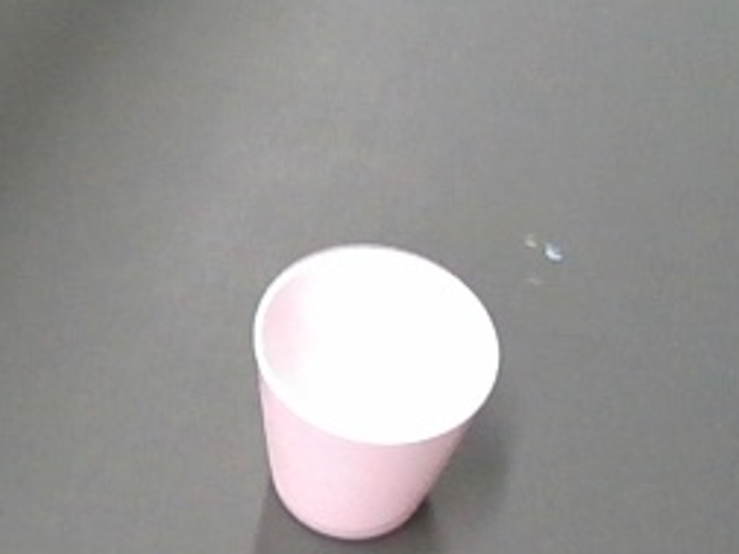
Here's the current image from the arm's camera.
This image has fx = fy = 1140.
the pink cup breadth - 7.4 centimetres.
the pink cup distance to camera - 39.3 centimetres.
